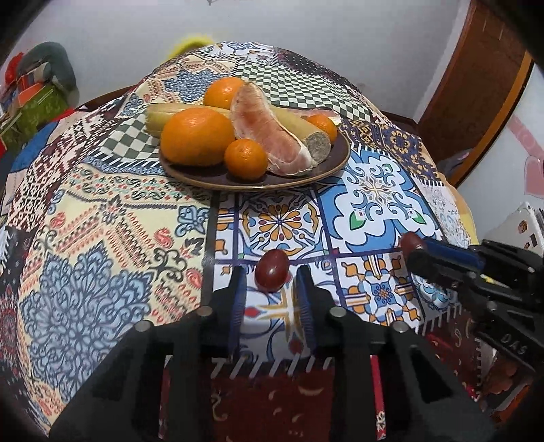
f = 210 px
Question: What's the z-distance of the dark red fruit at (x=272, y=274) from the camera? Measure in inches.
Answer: ~4.7 in

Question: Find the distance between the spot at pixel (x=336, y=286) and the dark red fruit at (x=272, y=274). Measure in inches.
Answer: ~1.8 in

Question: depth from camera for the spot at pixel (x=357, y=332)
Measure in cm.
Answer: ~6.3 cm

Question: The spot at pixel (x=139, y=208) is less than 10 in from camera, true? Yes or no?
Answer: yes

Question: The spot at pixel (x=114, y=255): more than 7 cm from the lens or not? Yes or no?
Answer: yes

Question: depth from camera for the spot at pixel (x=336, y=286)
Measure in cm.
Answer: ~12.8 cm

